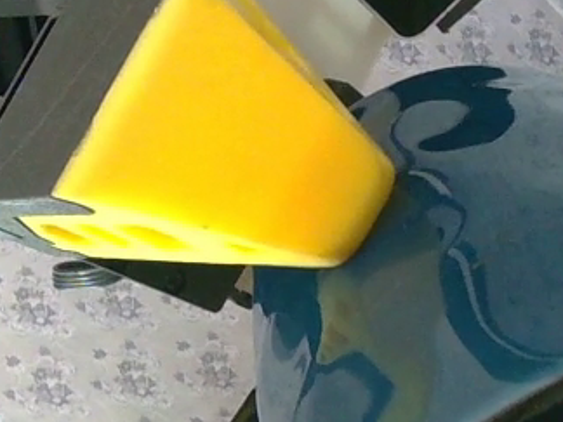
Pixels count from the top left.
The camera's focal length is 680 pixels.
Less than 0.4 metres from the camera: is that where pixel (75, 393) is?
No

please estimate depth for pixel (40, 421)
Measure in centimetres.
Approximately 70.3 centimetres.

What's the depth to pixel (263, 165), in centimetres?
Its depth is about 8.3 centimetres.

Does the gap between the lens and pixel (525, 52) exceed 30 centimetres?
Yes

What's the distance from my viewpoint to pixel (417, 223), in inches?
3.2 inches from the camera.

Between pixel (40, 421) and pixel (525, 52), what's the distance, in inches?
~26.5 inches

